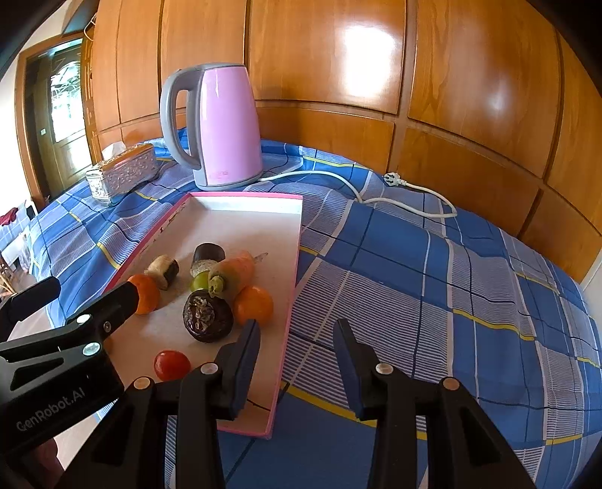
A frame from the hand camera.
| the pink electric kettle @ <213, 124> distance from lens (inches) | 12.7 |
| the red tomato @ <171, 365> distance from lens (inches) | 5.5 |
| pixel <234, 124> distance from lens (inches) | 13.2 |
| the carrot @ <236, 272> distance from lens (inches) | 6.8 |
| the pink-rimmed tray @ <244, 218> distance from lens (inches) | 12.9 |
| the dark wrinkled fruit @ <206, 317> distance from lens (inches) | 6.6 |
